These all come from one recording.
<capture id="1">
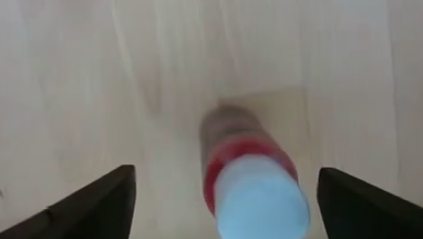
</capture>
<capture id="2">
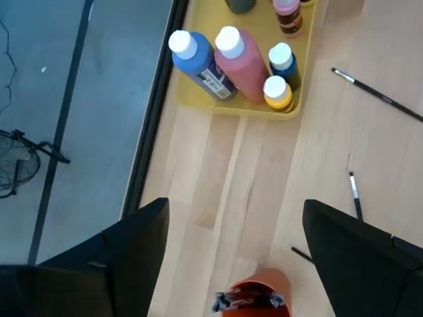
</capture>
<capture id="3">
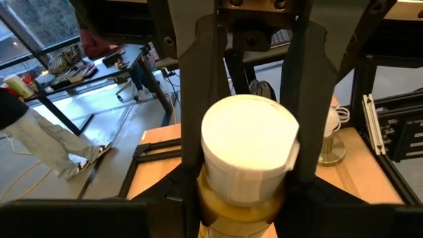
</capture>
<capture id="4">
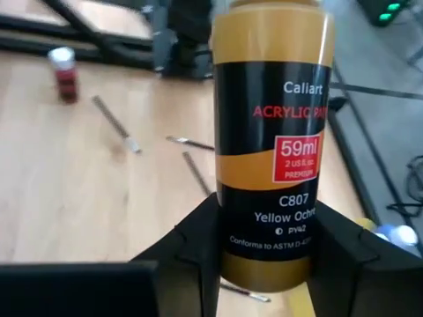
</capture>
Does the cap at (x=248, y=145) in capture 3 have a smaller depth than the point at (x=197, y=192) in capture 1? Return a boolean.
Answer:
true
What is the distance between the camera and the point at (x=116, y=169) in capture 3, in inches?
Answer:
83.0 inches
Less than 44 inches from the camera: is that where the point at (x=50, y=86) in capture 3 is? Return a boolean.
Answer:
false
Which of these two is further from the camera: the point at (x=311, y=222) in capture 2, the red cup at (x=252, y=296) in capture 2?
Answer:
the red cup at (x=252, y=296) in capture 2
